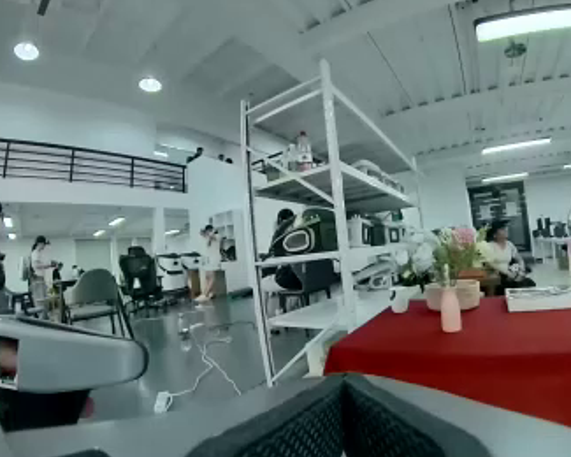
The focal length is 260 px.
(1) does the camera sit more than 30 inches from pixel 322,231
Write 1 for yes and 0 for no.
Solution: 1
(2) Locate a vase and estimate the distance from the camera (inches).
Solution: 448,308, 25 inches
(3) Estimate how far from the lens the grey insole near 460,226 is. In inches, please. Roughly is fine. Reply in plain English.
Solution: I can't spot any grey insole.
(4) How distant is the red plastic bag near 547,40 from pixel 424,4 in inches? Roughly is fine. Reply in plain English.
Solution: I don't see any red plastic bag in this image.
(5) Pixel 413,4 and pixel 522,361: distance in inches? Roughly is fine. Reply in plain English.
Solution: Straight-line distance, pixel 413,4 to pixel 522,361: 90 inches.
